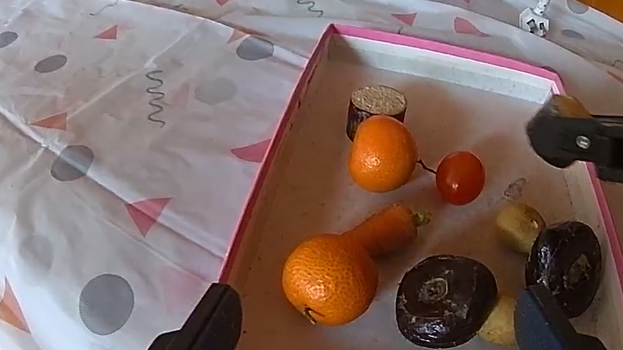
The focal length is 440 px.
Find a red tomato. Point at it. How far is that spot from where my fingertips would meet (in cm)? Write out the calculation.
Where the fingertips would meet: at (375, 285), depth ≈ 13.1 cm
Red tomato: at (461, 170), depth ≈ 23.6 cm
Ahead = object depth - fingertip depth = 23.6 - 13.1 = 10.5 cm
Right of the fingertips ≈ 4.6 cm
Down from the fingertips ≈ -3.4 cm
Distance = sqrt(ahead^2 + right^2 + down^2) = sqrt(10.5^2 + 4.6^2 + (-3.4)^2) = 12.0 cm
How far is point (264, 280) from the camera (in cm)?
19.7
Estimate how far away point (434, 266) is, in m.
0.190
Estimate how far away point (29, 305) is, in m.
0.173
